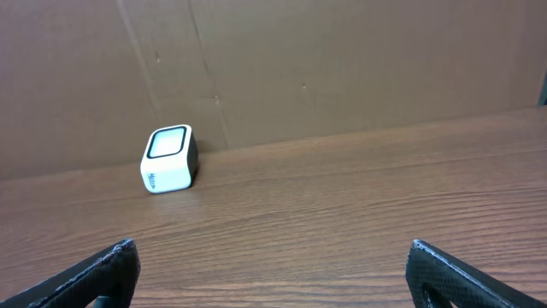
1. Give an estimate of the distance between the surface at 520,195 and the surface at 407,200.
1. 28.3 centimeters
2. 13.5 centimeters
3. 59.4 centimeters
2. 13.5 centimeters
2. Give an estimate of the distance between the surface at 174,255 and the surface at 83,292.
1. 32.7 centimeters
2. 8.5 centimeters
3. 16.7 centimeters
1. 32.7 centimeters
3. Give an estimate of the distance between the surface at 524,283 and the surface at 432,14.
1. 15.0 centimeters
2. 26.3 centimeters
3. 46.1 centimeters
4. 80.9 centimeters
3. 46.1 centimeters
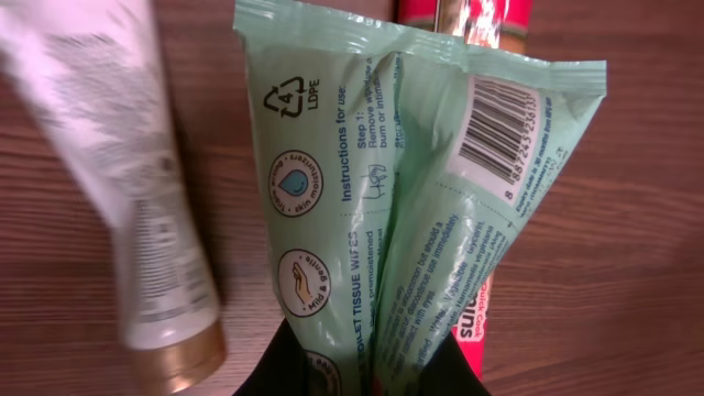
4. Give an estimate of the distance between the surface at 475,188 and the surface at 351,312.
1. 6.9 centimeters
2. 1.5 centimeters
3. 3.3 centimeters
3. 3.3 centimeters
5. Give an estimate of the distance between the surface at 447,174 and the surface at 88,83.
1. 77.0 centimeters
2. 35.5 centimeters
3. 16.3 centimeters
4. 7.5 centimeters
3. 16.3 centimeters
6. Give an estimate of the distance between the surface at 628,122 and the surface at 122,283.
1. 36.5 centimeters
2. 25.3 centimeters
1. 36.5 centimeters
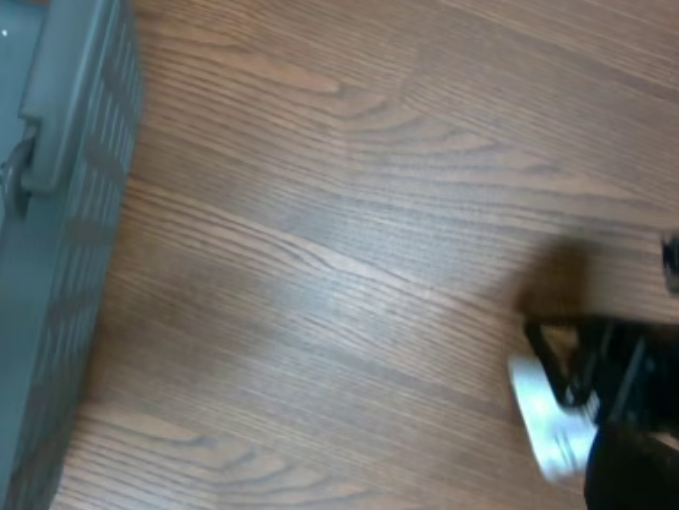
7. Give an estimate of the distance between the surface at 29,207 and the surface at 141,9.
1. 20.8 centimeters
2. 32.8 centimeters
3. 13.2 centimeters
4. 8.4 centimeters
2. 32.8 centimeters
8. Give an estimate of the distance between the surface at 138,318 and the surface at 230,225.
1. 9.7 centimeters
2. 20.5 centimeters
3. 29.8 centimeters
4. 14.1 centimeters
1. 9.7 centimeters
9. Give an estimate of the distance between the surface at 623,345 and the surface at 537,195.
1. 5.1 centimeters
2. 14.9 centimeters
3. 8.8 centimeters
2. 14.9 centimeters
